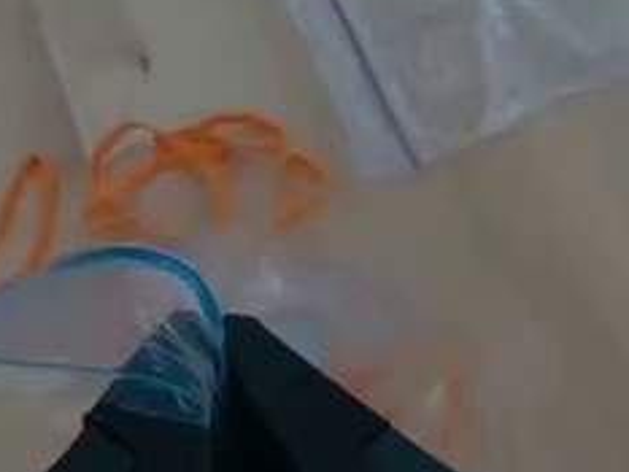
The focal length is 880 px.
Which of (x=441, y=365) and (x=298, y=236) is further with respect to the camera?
(x=298, y=236)

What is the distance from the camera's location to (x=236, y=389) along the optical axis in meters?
0.082

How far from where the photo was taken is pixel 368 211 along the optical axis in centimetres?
33.8

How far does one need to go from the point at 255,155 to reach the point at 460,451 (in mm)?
133

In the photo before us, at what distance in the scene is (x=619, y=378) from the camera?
1.009 ft

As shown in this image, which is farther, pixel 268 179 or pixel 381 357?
pixel 268 179

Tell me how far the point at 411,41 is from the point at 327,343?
12.6 centimetres

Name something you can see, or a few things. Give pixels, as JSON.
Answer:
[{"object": "blue zip strip", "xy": [190, 276]}]

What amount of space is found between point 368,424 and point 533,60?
295mm

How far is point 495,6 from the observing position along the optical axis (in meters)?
0.359

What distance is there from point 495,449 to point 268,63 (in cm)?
17.2

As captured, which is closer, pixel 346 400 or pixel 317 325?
pixel 346 400

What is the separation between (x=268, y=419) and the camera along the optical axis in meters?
0.075

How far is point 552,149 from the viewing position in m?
0.336

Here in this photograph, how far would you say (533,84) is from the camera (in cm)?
34.6

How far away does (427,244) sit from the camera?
0.331m

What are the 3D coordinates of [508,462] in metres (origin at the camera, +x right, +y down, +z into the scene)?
(0.060, 0.073, 0.302)

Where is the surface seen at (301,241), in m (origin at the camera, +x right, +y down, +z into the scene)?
(-0.007, 0.002, 0.337)
